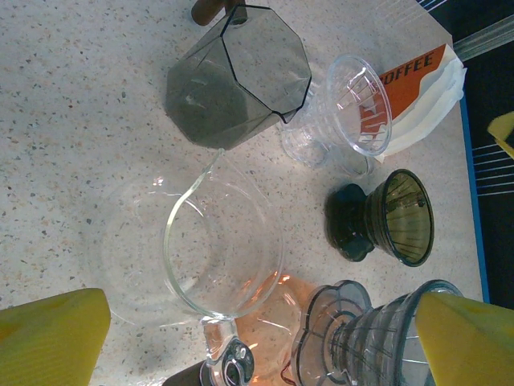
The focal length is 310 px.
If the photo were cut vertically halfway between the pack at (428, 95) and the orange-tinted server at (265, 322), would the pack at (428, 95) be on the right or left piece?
right

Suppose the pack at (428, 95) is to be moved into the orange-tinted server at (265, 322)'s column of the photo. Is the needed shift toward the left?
yes

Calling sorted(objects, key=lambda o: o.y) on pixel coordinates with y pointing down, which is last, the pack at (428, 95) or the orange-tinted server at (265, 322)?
the orange-tinted server

